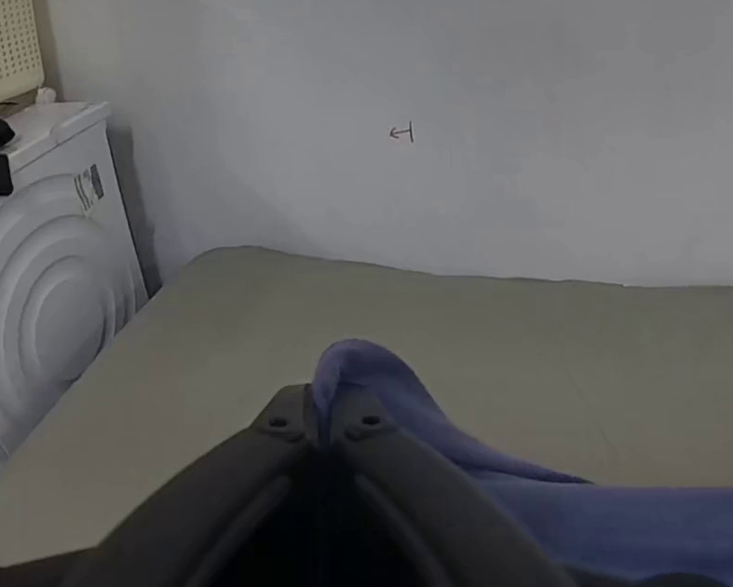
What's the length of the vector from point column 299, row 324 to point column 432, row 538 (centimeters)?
84.7 cm
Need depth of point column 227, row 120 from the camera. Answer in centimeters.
101.7 cm
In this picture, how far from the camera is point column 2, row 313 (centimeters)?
74.3 cm
